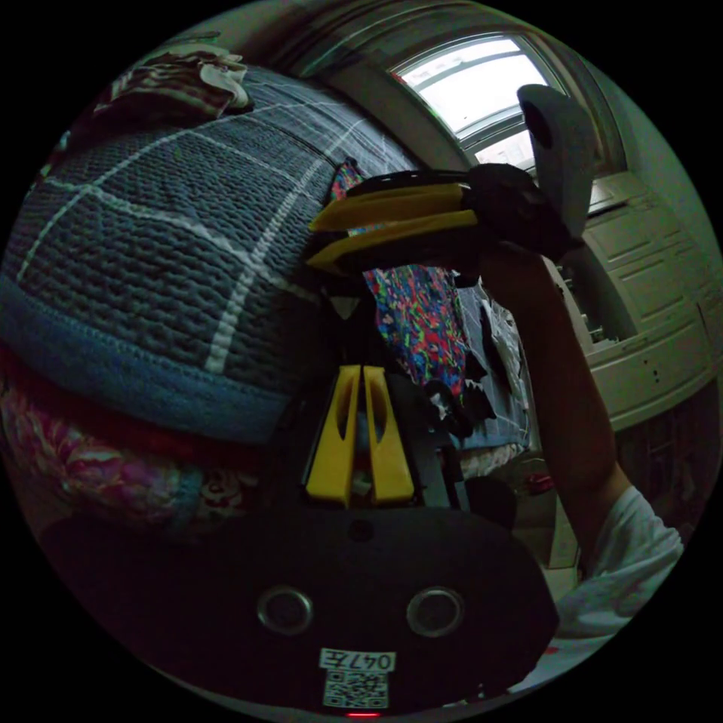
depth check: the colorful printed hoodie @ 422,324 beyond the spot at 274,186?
Yes
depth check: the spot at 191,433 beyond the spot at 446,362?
No
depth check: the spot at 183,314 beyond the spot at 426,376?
No
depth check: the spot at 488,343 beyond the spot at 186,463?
Yes
